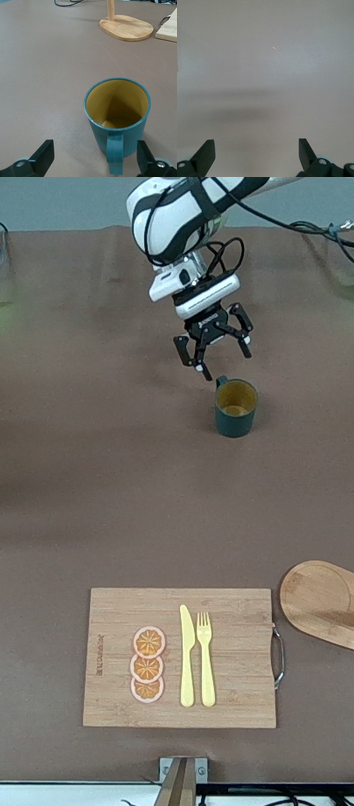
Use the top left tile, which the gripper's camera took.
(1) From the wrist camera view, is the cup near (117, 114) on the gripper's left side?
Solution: no
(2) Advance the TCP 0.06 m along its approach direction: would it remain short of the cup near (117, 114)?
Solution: yes
